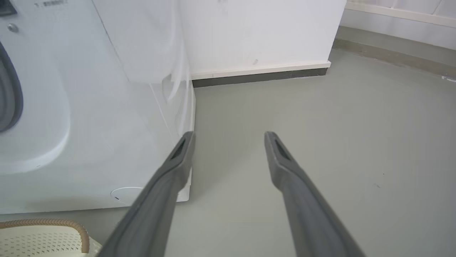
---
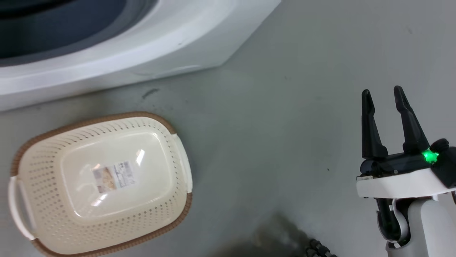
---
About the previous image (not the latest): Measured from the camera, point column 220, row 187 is 0.521 m away.
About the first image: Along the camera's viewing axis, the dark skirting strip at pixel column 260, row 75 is 0.888 m out.
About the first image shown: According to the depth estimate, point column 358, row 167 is 0.527 m from the camera.
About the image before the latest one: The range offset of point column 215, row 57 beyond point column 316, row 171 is 0.286 m.
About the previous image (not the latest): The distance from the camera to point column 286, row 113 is 0.731 m.
